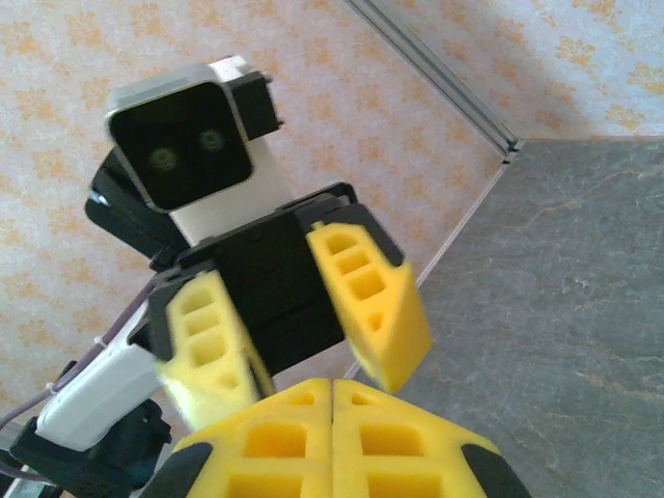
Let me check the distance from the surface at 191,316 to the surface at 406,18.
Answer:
0.725 meters
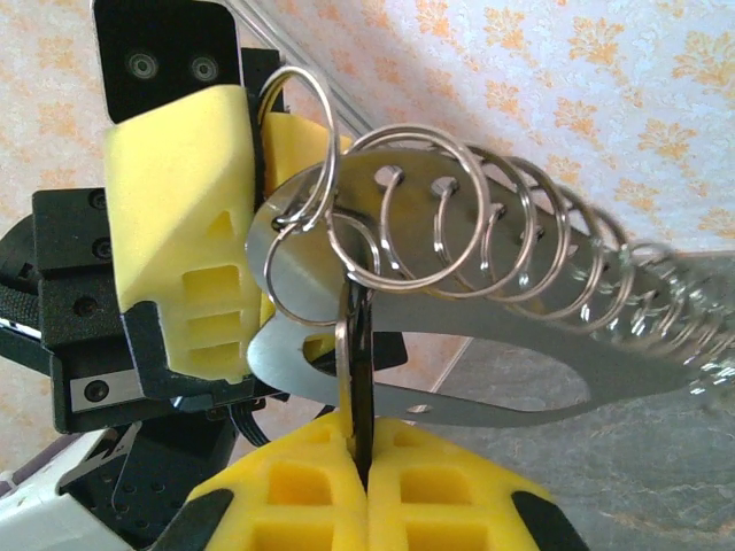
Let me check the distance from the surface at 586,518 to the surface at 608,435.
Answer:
0.086 meters
